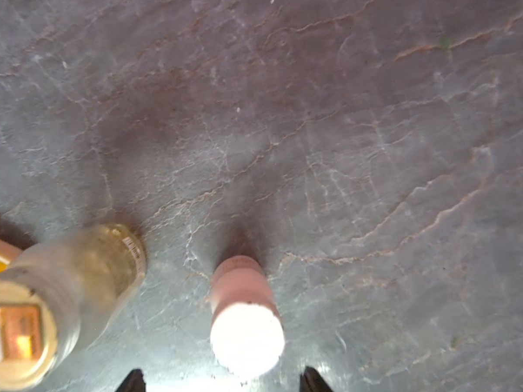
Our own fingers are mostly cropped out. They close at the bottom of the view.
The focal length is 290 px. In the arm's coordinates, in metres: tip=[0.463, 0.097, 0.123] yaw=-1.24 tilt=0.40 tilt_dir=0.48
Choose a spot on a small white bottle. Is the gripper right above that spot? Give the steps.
Small white bottle: at (247, 338)
Spot straight below the gripper: (220, 344)
Error right in the picture ≈ 0.010 m
Error up in the picture ≈ 0.003 m
Picture right, in the arm's axes = (cos(yaw), sin(yaw)) = (cos(-1.24), sin(-1.24)) = (0.325, -0.946)
Picture up, in the arm's axes = (-sin(yaw), cos(yaw)) = (0.946, 0.325)
Move = error right × picture right + error up × picture up = 0.010 × (0.325, -0.946) + 0.003 × (0.946, 0.325) = (0.006, -0.008) m
Target = tip + move = (0.463, 0.097) + (0.006, -0.008) = (0.469, 0.089) m
Distance to move = √(0.006² + (-0.008)²) = 0.010 m
Lined up (within 0.02 m)? 0.010 < 0.02, so yes
